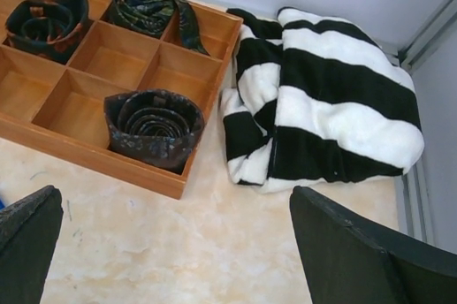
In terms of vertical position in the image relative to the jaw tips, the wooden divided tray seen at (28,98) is further up.
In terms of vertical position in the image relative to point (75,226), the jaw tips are further up.
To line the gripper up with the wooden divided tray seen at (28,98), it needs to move 19.0 centimeters to the left.
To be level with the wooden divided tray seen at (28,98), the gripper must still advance 25.8 centimeters.
